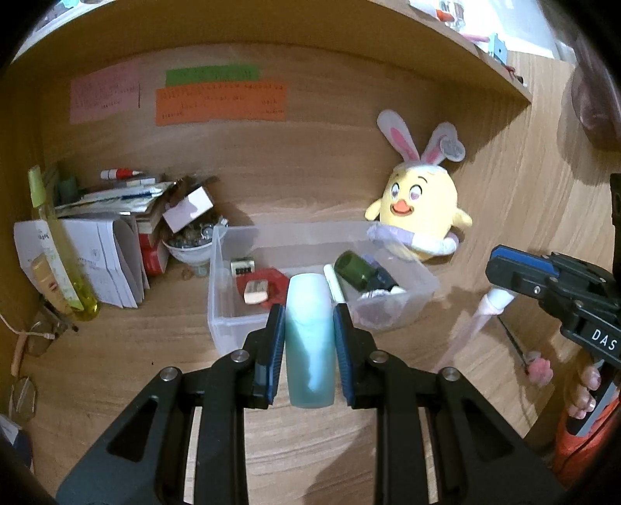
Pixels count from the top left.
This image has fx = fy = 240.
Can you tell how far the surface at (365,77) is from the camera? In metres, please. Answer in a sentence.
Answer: I'd say 0.325m.
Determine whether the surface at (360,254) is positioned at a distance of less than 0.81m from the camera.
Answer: yep
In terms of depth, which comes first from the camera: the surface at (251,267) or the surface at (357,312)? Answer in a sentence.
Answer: That's the surface at (357,312).
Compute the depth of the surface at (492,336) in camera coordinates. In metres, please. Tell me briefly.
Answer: 0.276m.
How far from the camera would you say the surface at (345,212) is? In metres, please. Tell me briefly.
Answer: Estimated at 0.475m.
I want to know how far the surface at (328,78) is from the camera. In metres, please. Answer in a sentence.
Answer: It's about 0.314m away.
